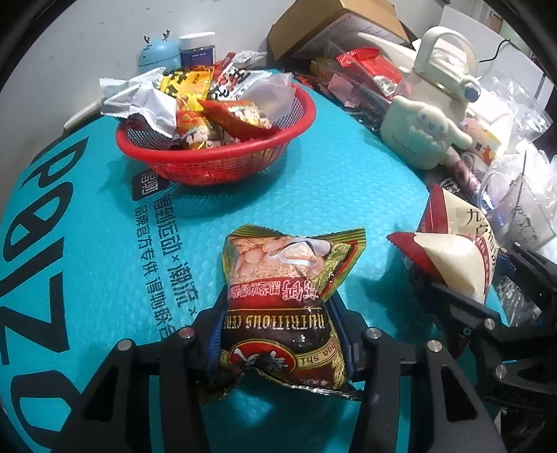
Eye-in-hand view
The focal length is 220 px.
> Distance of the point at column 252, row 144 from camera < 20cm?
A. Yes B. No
A
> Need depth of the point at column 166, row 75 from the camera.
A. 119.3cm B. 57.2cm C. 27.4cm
C
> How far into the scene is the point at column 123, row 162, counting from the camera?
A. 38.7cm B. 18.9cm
B
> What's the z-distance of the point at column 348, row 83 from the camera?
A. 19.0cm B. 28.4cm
B
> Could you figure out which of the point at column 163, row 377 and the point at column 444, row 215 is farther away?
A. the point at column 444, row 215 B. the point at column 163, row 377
A
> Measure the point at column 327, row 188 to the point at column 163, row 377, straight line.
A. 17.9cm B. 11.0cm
A
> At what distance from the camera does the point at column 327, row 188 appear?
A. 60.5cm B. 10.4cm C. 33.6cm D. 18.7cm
D
